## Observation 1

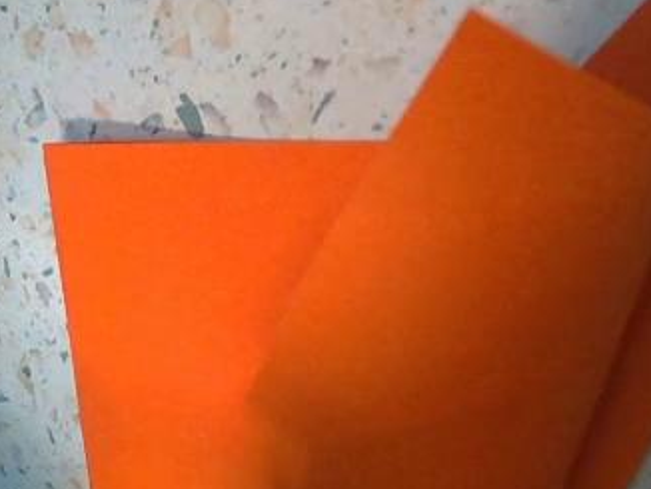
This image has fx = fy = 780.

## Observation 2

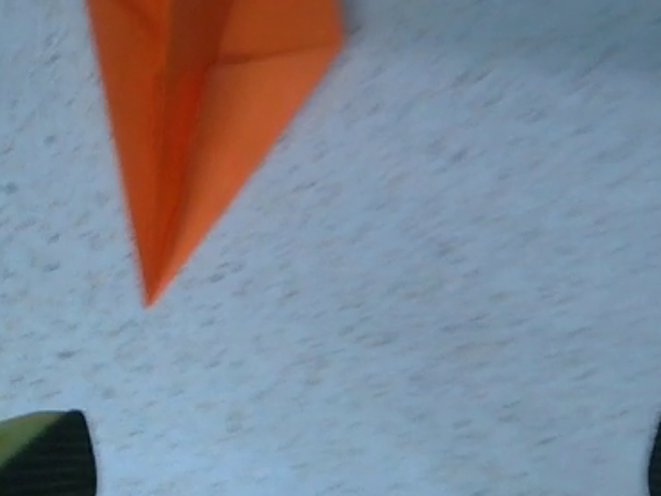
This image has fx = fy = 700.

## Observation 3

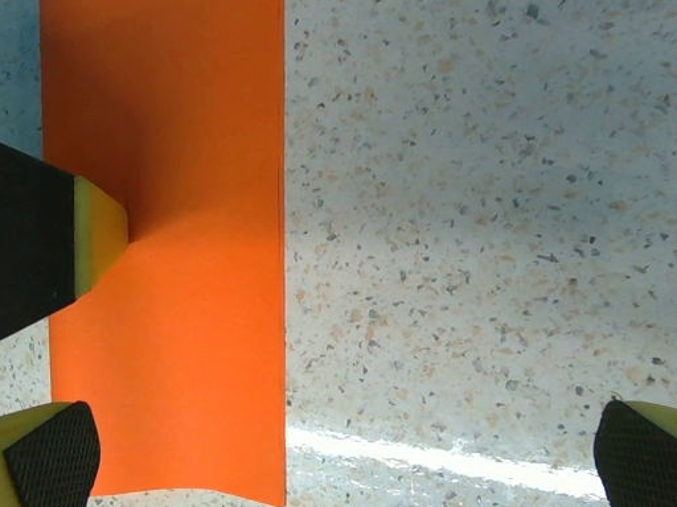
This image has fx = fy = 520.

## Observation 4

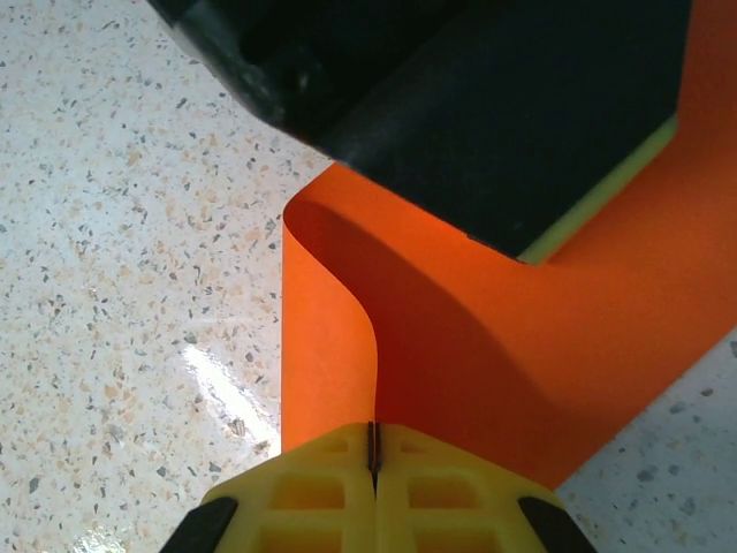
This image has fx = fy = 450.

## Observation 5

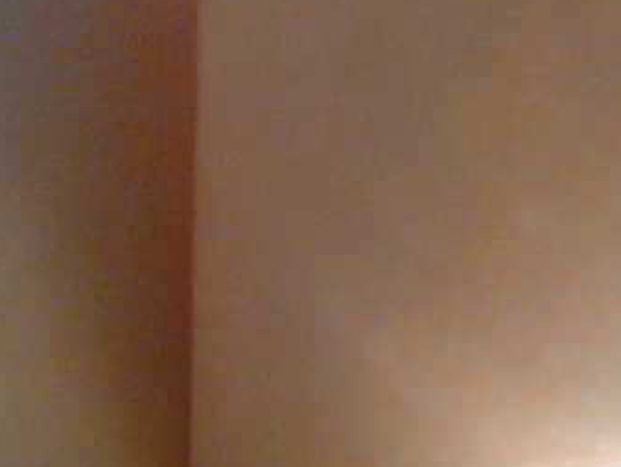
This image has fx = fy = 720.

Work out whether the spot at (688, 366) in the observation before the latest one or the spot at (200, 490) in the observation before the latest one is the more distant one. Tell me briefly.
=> The spot at (200, 490) in the observation before the latest one, I'd say.
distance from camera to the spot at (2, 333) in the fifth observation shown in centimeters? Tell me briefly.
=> Looks like 5.0 cm.
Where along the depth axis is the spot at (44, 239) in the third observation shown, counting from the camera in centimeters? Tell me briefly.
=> Estimated at 13.9 cm.
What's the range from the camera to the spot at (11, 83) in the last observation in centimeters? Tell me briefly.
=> The camera is 4.4 cm from the spot at (11, 83) in the last observation.
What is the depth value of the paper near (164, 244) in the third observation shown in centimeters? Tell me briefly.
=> Roughly 19.2 cm.
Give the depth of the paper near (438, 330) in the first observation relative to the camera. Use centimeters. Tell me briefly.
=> It's roughly 7.1 cm from the lens.
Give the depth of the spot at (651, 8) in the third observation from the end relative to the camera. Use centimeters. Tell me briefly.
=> Maybe 13.0 cm.
